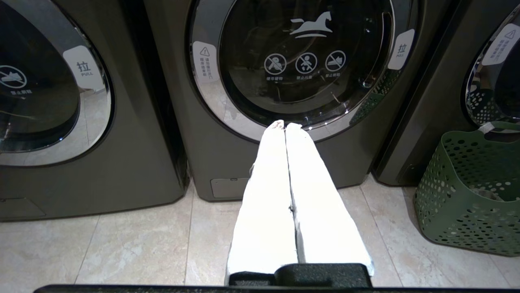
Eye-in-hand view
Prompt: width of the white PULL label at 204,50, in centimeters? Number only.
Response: 5.2

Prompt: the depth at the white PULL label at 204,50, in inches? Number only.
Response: 22.8

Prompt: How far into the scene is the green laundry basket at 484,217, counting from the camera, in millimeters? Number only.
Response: 730

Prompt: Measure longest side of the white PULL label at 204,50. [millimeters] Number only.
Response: 91

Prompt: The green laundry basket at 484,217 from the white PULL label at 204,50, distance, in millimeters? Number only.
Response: 859

